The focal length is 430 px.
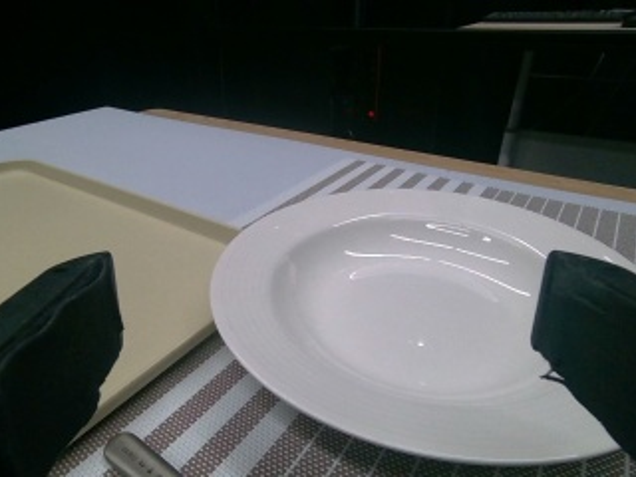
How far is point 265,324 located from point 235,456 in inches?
2.15

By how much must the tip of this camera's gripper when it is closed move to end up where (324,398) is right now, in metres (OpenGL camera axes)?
(0.002, -0.051, -0.043)

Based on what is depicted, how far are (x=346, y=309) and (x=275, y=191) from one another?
0.188 metres

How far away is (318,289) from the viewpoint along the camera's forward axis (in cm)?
25.4

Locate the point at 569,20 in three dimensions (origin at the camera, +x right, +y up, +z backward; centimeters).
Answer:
(70.7, 61.5, -126.8)

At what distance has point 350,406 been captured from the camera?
0.155 m

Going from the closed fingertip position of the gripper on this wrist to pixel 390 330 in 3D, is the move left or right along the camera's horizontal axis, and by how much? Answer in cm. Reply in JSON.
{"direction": "right", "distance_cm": 3.7}

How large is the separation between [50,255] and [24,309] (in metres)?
0.271

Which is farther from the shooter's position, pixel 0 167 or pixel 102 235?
pixel 0 167

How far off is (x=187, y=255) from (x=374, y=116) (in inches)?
72.75

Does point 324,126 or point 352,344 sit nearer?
point 352,344

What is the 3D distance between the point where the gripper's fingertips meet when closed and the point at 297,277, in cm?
13.9

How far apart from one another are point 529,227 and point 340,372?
0.161m

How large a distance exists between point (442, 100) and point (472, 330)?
1.745 m

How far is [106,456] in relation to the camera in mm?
161

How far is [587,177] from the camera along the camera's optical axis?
61.60 inches

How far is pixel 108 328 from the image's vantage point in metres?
0.081

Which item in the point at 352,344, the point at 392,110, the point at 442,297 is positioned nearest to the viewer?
the point at 352,344

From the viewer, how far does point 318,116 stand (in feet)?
5.812

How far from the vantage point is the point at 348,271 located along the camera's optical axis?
27.3cm

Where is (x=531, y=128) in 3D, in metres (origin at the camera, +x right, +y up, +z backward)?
(0.810, 0.420, -1.703)

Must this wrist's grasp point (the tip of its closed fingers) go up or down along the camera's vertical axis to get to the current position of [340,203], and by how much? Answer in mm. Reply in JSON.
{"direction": "up", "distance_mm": 30}

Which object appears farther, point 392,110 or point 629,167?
point 392,110

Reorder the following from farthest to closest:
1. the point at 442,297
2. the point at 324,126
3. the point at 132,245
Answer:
the point at 324,126 → the point at 132,245 → the point at 442,297

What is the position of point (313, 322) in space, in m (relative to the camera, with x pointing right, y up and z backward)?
(-0.003, -0.044, -0.227)

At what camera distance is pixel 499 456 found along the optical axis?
5.27 inches

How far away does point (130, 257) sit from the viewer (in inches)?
11.55
